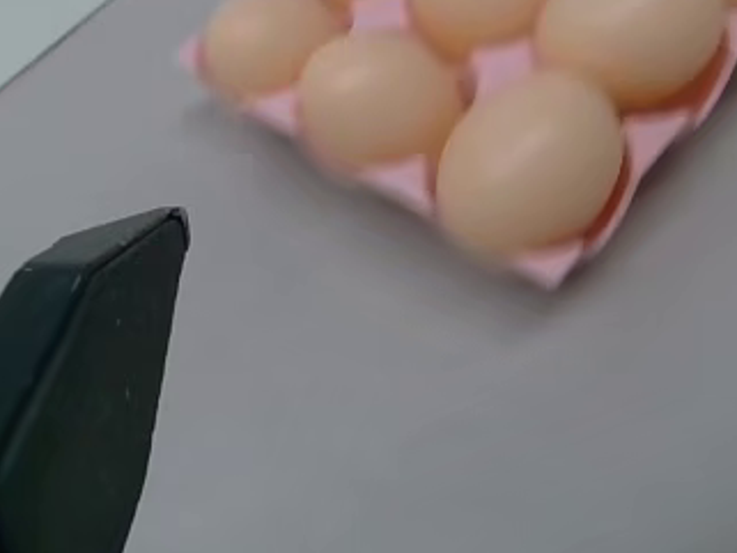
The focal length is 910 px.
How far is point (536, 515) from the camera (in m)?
0.183
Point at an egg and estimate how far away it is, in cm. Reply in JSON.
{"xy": [529, 168], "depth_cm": 19.7}
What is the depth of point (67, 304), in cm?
7.1
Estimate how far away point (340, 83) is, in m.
0.218
